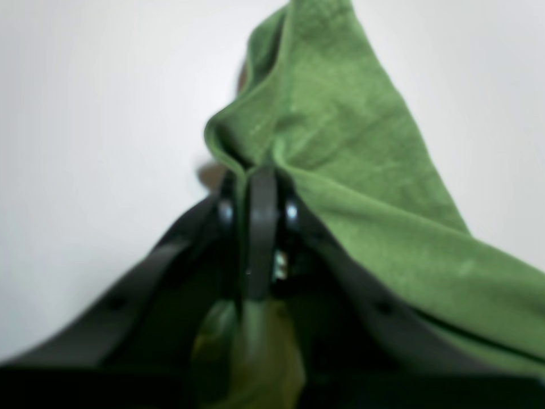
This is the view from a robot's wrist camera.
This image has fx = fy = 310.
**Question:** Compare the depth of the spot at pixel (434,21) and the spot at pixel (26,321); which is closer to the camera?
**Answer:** The spot at pixel (26,321), by the look of it.

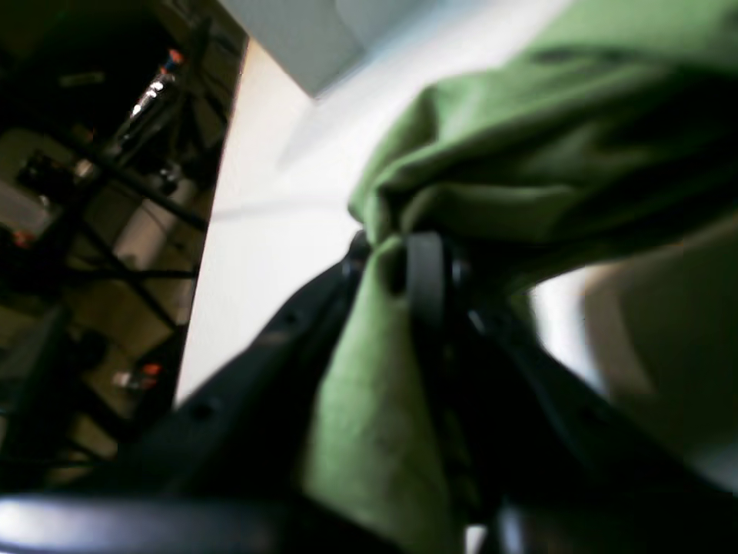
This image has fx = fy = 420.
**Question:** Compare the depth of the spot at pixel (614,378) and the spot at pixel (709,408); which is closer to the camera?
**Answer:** The spot at pixel (709,408), by the look of it.

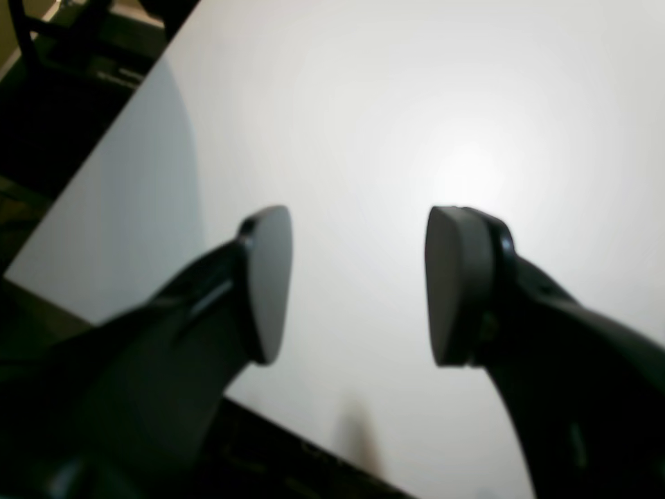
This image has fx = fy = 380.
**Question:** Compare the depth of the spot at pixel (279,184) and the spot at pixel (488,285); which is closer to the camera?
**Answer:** The spot at pixel (488,285), by the look of it.

